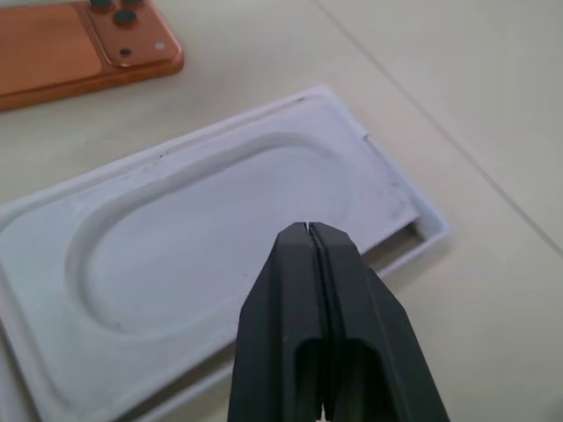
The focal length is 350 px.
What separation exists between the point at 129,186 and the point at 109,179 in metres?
0.011

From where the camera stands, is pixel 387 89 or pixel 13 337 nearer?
pixel 13 337

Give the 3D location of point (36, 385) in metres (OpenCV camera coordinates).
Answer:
(-0.077, 0.056, 0.110)

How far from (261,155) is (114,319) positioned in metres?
0.101

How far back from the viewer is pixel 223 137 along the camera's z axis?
0.182 m

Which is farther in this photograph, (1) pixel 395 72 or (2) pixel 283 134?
(1) pixel 395 72

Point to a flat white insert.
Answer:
(219, 237)

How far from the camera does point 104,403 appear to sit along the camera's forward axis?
0.359 ft

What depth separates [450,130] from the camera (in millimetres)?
235

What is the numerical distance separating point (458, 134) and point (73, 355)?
246mm

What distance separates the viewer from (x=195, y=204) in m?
0.156

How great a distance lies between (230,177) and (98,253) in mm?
66

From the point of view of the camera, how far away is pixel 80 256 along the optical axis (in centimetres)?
13.2

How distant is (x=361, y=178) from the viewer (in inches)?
7.09

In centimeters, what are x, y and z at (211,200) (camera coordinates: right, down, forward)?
(-3.0, -0.4, 15.8)

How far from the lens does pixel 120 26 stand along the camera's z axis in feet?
0.702

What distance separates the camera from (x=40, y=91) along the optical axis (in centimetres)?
18.3

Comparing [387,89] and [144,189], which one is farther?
[387,89]
